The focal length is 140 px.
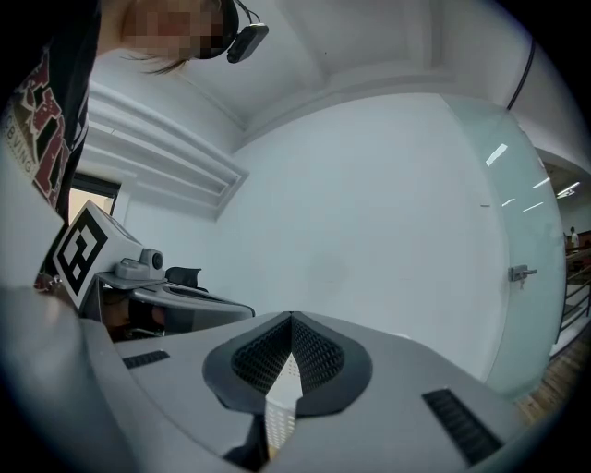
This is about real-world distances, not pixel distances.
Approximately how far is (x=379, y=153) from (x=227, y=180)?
4.578 feet

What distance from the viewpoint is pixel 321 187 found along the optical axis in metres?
0.901

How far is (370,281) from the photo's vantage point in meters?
0.688

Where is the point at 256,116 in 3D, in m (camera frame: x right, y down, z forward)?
(-0.550, -1.769, 1.597)

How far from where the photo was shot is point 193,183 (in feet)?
4.017

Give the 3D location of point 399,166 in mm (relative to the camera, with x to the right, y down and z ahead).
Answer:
(633, -441, 673)

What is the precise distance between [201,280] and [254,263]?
2.480ft

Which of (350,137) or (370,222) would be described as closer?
(370,222)

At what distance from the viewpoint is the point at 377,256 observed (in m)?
0.691

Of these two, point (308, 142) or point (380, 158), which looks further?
point (308, 142)

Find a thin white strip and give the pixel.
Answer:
[282,399]

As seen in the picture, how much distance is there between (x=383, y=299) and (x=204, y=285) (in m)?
1.619

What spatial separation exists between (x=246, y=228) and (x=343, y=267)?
2.806ft

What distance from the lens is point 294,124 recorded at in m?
1.117

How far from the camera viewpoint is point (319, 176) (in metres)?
0.921

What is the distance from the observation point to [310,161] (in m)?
0.970

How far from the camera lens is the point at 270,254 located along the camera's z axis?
102.7 centimetres

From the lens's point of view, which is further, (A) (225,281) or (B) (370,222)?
(A) (225,281)
